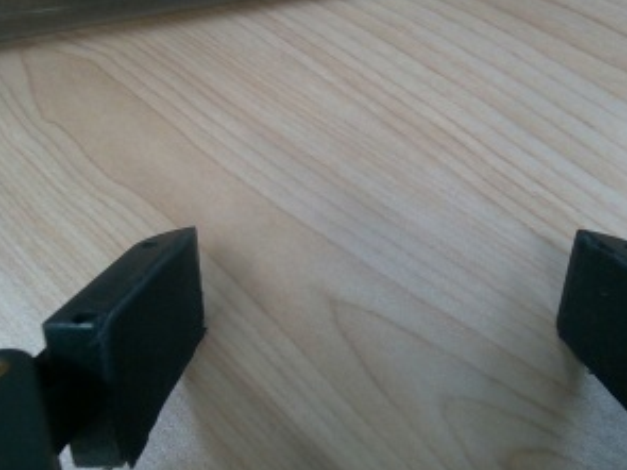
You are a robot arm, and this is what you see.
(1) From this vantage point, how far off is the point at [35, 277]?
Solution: 11.1 centimeters
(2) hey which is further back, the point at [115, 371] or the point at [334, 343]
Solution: the point at [334, 343]
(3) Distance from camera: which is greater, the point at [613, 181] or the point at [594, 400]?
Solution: the point at [613, 181]
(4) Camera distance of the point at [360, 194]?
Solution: 11.7 centimeters
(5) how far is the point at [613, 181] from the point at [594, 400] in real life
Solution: 5.7 centimeters
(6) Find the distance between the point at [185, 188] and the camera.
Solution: 12.0 centimeters
